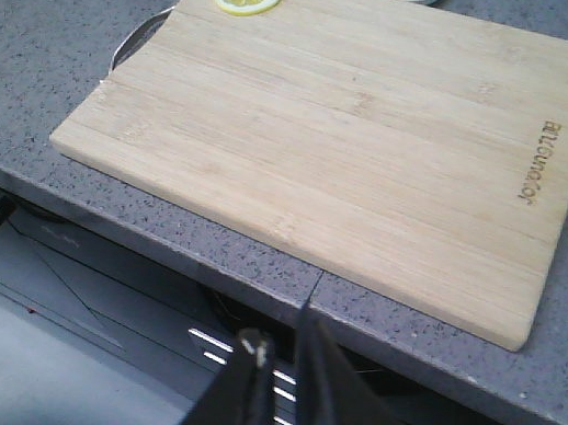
[request] What's the z-distance of the surface at [144, 140] from the camera?
[A] 66.1 centimetres
[B] 20.7 centimetres
[C] 37.0 centimetres
[reply] [C]
[request] What's the z-distance of the surface at [552, 383] from the camera?
[A] 17.9 centimetres
[B] 28.3 centimetres
[reply] [B]
[request] What's the z-distance of the surface at [7, 302] from the camera?
[A] 125.6 centimetres
[B] 50.4 centimetres
[C] 79.5 centimetres
[reply] [A]
[request] What's the z-distance of the surface at [440, 118] from the camera?
[A] 17.6 centimetres
[B] 36.6 centimetres
[reply] [B]
[request] What's the z-distance of the surface at [307, 90] from the camera?
[A] 38.9 centimetres
[B] 18.5 centimetres
[C] 81.7 centimetres
[D] 8.8 centimetres
[reply] [A]
[request] What's the z-distance of the surface at [498, 321] from the camera?
[A] 56.2 centimetres
[B] 14.8 centimetres
[C] 7.6 centimetres
[D] 28.9 centimetres
[reply] [D]
